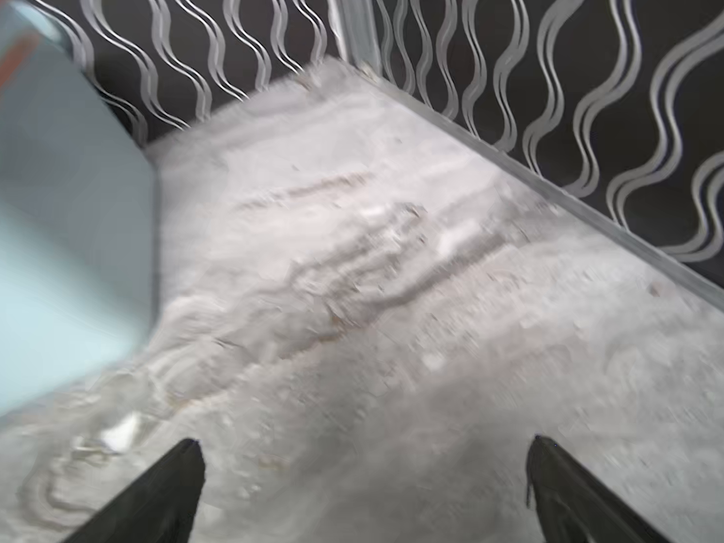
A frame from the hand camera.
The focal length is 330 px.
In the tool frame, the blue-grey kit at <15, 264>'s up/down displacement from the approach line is 0.9 in up.
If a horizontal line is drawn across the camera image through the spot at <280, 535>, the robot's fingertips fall above it.
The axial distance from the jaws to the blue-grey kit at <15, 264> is 2.8 in.
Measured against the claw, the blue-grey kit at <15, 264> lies left.
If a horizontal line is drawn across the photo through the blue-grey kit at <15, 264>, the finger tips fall below it.
